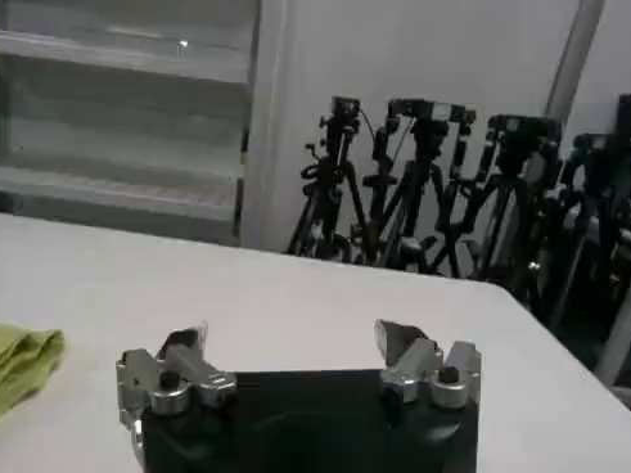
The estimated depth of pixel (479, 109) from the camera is 167.8 cm.
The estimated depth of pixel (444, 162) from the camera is 151.6 cm.
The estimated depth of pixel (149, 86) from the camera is 140.4 cm.
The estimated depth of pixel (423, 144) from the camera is 128.5 cm.
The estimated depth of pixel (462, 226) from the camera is 147.9 cm.
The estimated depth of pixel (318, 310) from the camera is 54.4 cm.
